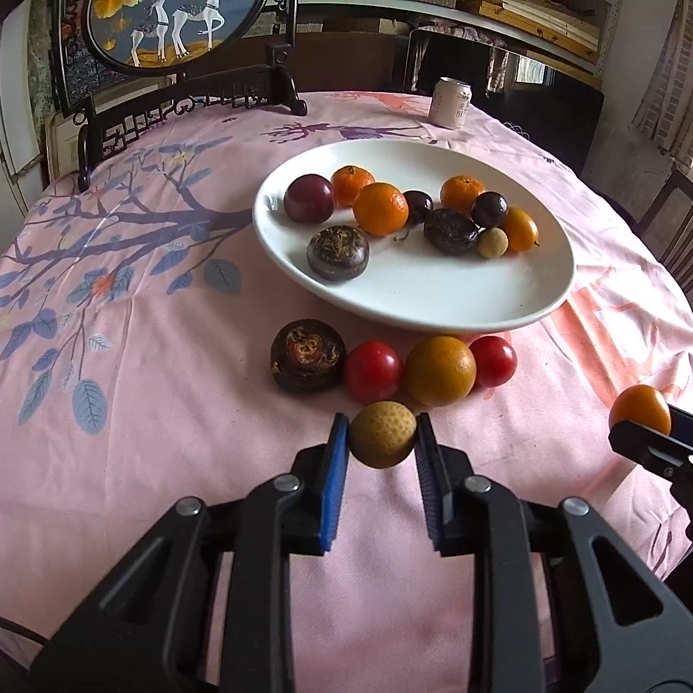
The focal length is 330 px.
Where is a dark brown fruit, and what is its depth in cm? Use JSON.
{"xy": [307, 361], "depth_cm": 15.8}
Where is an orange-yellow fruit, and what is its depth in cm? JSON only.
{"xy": [440, 370], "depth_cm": 15.1}
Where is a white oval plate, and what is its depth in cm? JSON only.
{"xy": [433, 298], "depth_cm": 21.2}
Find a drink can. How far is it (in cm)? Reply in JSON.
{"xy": [450, 103], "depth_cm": 43.6}
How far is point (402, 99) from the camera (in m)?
0.575
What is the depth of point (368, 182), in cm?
24.7
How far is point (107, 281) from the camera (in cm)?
19.3
